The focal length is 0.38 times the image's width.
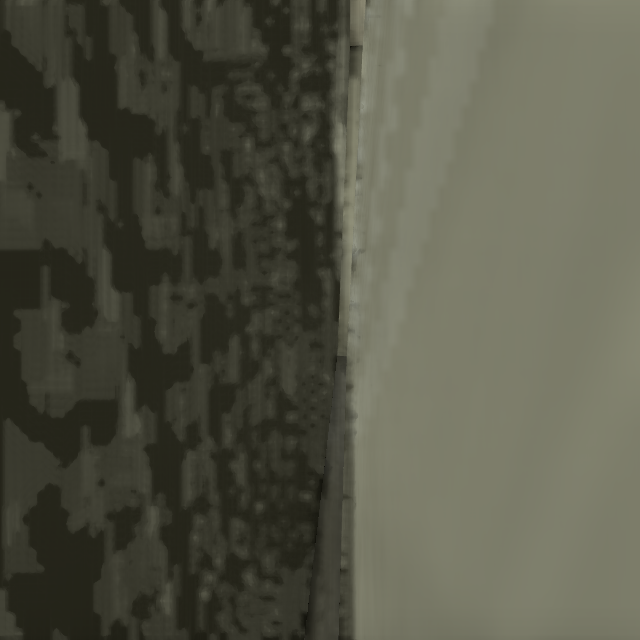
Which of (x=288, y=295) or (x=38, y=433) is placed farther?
(x=288, y=295)

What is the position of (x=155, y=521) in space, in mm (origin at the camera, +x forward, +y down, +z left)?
(115, 87, 71)

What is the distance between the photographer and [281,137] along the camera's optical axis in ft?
0.922

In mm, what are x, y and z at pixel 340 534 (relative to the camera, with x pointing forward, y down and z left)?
(1075, 864, -83)

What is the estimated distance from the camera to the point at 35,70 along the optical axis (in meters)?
0.064

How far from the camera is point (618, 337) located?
22mm

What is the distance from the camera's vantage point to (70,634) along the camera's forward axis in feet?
0.262

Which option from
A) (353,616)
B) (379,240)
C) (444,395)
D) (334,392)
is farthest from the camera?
(334,392)

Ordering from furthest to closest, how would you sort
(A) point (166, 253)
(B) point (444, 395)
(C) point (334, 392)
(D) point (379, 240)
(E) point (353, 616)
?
(C) point (334, 392) → (E) point (353, 616) → (D) point (379, 240) → (A) point (166, 253) → (B) point (444, 395)

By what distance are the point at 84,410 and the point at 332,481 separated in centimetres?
146.1

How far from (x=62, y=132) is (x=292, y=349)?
339 mm

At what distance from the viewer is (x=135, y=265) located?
9.7cm

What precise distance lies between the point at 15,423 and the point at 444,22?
0.151 m

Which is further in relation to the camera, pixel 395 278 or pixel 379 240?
pixel 379 240

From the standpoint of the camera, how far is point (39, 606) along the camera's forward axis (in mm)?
71

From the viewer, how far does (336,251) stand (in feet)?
5.122

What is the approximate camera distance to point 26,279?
0.065 m

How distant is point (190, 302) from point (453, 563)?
13.3 cm

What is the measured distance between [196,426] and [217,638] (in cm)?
16.7

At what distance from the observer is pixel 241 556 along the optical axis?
0.731 feet

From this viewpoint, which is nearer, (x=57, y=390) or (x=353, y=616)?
(x=57, y=390)

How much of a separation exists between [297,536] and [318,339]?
0.448 meters

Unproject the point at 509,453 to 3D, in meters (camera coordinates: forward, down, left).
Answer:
(0.036, 0.018, -0.025)
